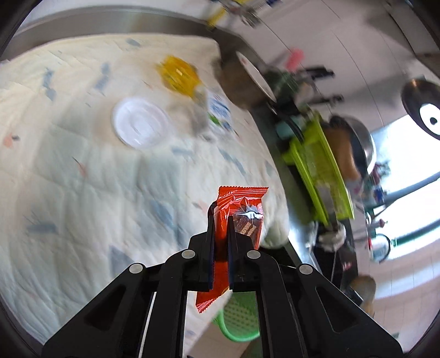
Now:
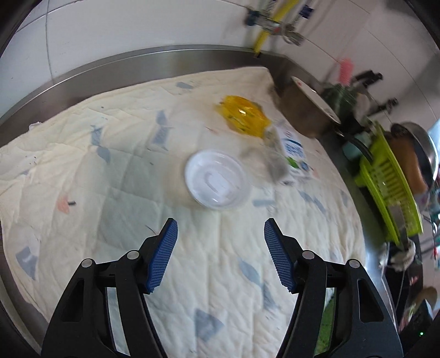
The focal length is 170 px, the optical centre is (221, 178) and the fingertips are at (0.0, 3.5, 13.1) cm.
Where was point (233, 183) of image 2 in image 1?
[155, 129]
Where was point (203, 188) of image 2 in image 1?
[127, 129]
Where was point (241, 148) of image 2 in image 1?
[170, 102]
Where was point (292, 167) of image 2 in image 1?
[213, 122]
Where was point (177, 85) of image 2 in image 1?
[127, 41]
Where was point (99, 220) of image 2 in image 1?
[36, 154]
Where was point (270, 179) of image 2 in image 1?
[192, 133]
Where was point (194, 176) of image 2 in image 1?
[122, 119]
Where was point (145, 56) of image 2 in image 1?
[110, 12]
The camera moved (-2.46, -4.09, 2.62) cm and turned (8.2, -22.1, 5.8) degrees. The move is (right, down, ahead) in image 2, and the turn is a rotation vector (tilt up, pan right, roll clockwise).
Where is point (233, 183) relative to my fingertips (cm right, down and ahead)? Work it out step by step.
In image 1: (155, 129)
Lens distortion: too large to triangulate
Depth ~ 26.1 cm
Right of the camera = (x - centre x) * depth / focal length = (233 - 221) * 26.1 / 170 = 1.8 cm
Down from the camera = (y - centre y) * depth / focal length = (183 - 178) * 26.1 / 170 = 0.8 cm
From the fingertips = (right, down, depth) - fingertips = (1.8, 0.8, 26.1) - (0.0, 3.5, 13.1) = (1.8, -2.7, 13.0) cm
Between the fingers? no
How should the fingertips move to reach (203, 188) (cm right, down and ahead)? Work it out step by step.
In image 1: (127, 129)
Lens distortion: too large to triangulate
Depth ~ 24.0 cm
Right of the camera = (x - centre x) * depth / focal length = (203 - 221) * 24.0 / 170 = -2.5 cm
Down from the camera = (y - centre y) * depth / focal length = (188 - 178) * 24.0 / 170 = 1.4 cm
From the fingertips = (right, down, depth) - fingertips = (-2.5, 1.4, 24.0) - (0.0, 3.5, 13.1) = (-2.5, -2.1, 10.9) cm
Between the fingers? no
